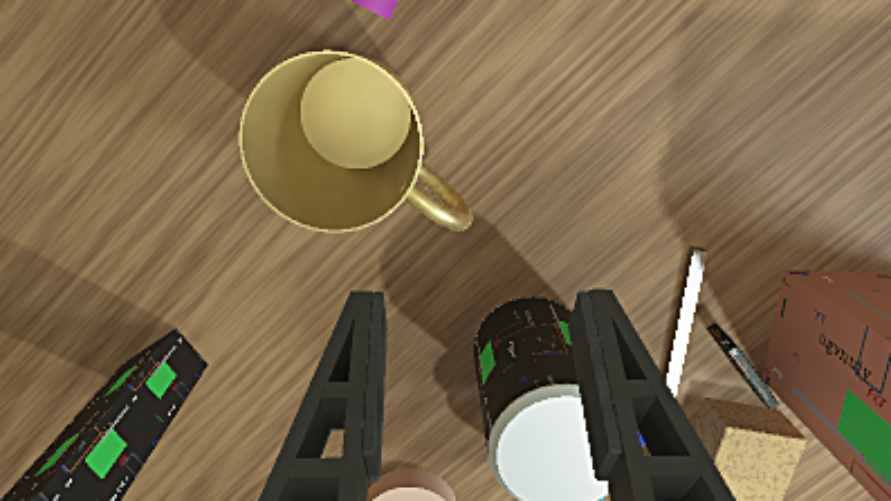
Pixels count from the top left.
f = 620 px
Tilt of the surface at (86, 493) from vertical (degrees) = 0
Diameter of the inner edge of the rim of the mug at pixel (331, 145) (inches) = 3.1
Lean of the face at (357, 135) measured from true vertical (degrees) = 90
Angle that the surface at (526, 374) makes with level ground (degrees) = 90
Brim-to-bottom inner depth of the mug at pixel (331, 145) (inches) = 3.8
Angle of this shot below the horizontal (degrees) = 70
